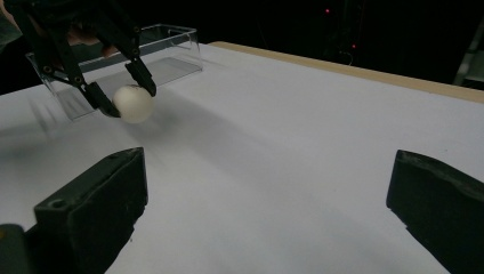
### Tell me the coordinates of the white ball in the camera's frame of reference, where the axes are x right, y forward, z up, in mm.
(-106, 245, 33)

